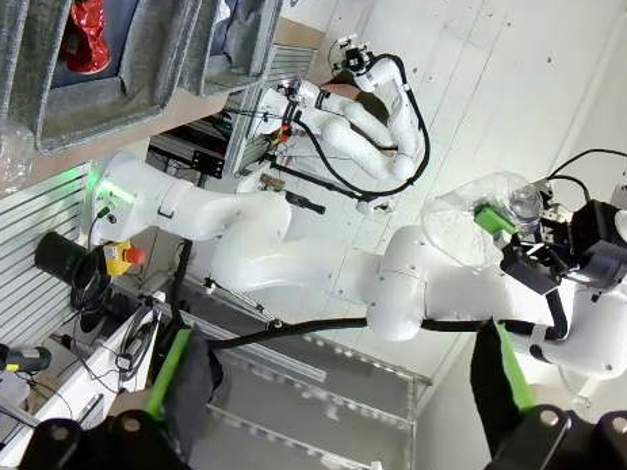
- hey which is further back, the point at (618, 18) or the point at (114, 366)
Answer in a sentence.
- Out of the point at (618, 18) and the point at (114, 366), the one further from the camera is the point at (618, 18).
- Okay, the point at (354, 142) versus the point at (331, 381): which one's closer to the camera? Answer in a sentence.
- Comparing how far the point at (354, 142) and the point at (331, 381) are from the camera, the nearer is the point at (354, 142).
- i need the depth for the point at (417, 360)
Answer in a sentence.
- From the viewpoint of this photo, the point at (417, 360) is 4.43 m away.
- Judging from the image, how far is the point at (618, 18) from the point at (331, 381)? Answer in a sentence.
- The point at (618, 18) and the point at (331, 381) are 3.79 m apart.
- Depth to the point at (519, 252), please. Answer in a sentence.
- The depth of the point at (519, 252) is 0.43 m.
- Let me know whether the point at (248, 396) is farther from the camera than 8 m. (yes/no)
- no
